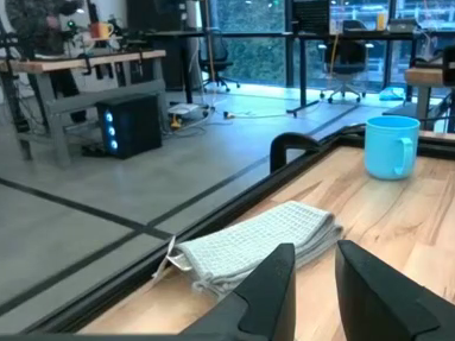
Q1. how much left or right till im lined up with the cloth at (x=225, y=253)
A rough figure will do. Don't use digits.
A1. left by seven centimetres

